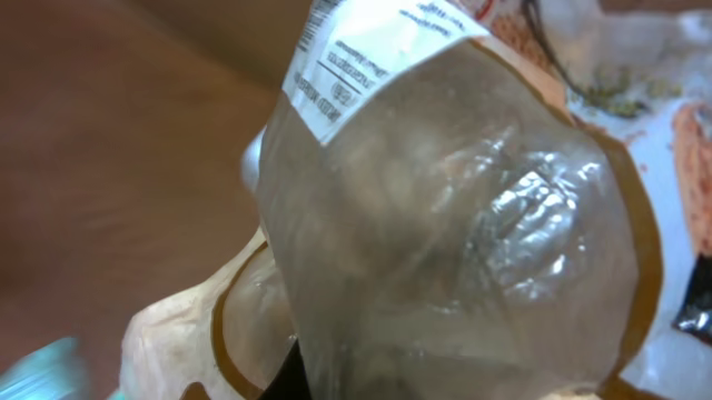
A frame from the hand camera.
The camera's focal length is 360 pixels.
camera range to the spot at x=112, y=315: 0.349 m
the spot at x=277, y=48 distance to camera: 0.440 m
the spot at x=190, y=39 distance from lens: 0.516 m
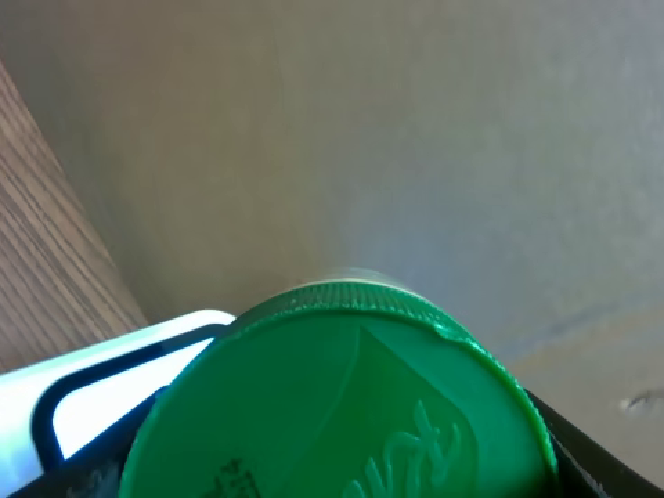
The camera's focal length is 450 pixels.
camera range to the spot at x=588, y=108: 0.184 m
the spot at x=133, y=205 distance to camera: 0.286 m
the spot at x=82, y=303 distance from lens: 0.248 m
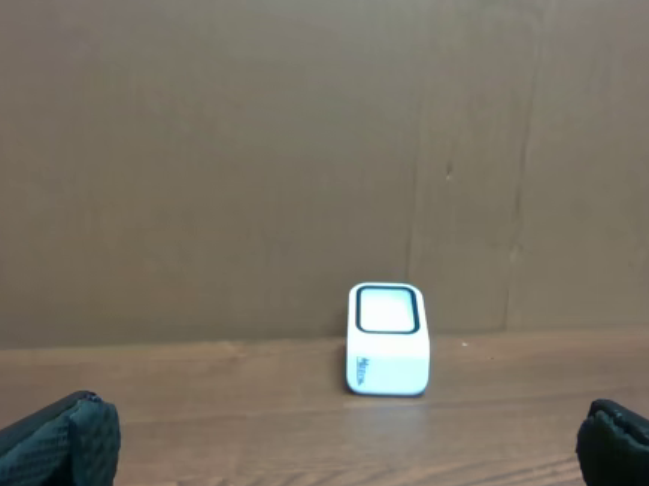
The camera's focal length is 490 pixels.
camera range to the spot at x=375, y=193: 0.619 m
the spot at x=357, y=90 distance to camera: 0.582 m
the spot at x=308, y=243 distance from lens: 0.634 m
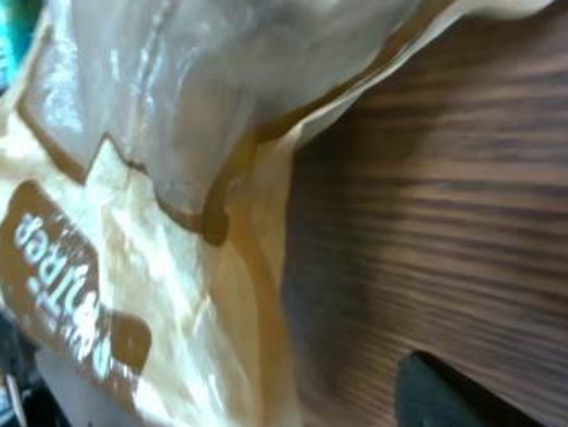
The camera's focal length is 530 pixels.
camera range to the spot at x=139, y=196: 0.121 m
the spot at x=552, y=232 distance to camera: 0.102 m
the spot at x=448, y=419 distance from lens: 0.083 m
